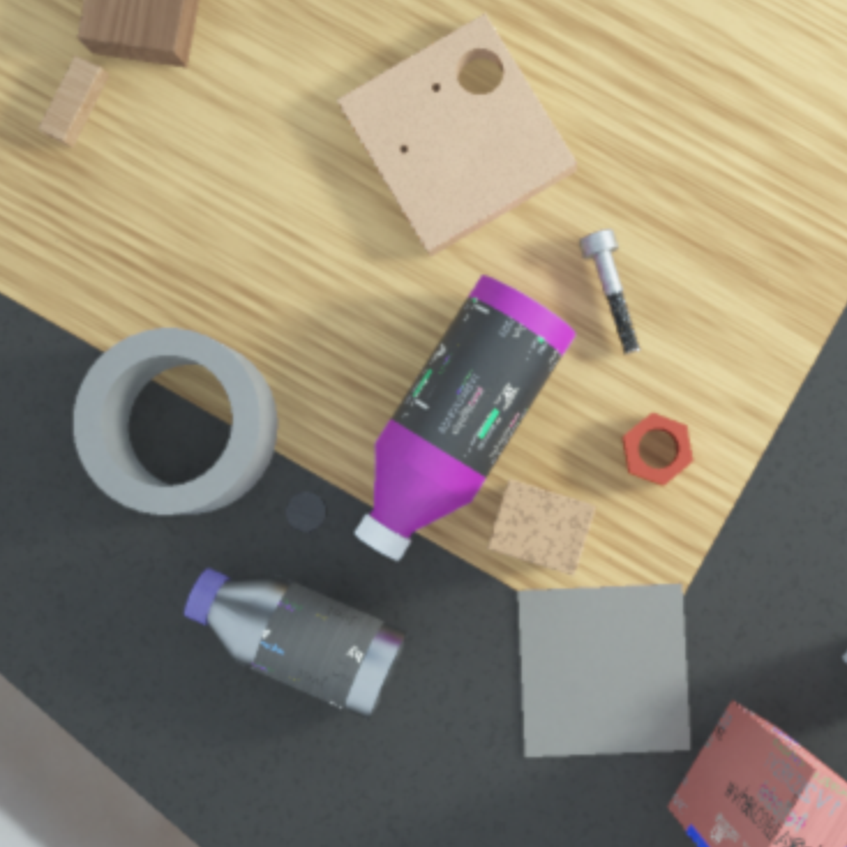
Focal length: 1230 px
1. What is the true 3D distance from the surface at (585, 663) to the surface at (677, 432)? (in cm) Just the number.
15.0
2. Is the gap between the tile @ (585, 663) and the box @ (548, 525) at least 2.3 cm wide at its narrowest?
no
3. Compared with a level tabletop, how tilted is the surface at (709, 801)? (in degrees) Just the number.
79
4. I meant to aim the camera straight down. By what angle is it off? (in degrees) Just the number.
7
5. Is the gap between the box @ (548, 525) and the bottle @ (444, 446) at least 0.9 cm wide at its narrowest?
yes
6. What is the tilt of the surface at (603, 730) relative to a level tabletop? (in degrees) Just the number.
0
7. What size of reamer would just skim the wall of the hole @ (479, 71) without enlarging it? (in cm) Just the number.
3.0
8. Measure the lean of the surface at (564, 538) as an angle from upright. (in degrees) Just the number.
90
